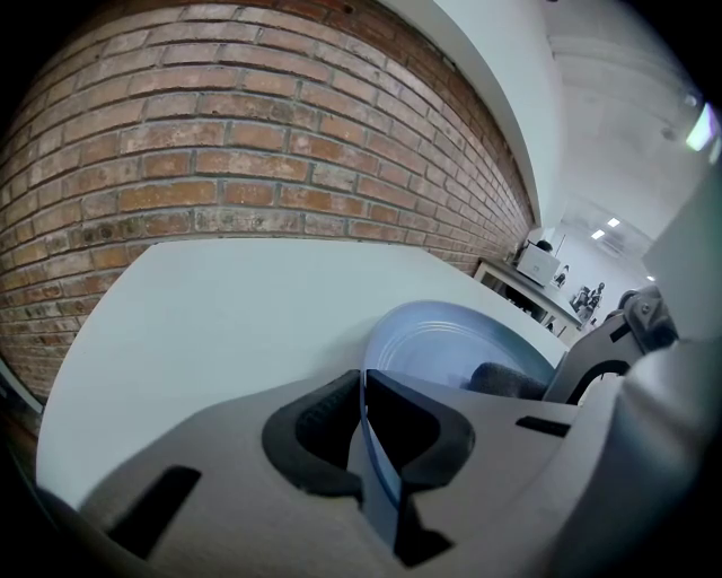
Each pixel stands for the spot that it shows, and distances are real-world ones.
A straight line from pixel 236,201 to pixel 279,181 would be 10 cm long.
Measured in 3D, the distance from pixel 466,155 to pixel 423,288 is 65 cm.
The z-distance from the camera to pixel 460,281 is 43 cm.
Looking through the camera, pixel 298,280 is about 25 cm away.
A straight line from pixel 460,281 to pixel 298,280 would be 42 cm long.
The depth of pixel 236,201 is 29 cm.
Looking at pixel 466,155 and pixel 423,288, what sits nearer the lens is pixel 423,288.
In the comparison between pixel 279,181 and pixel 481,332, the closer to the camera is pixel 481,332.
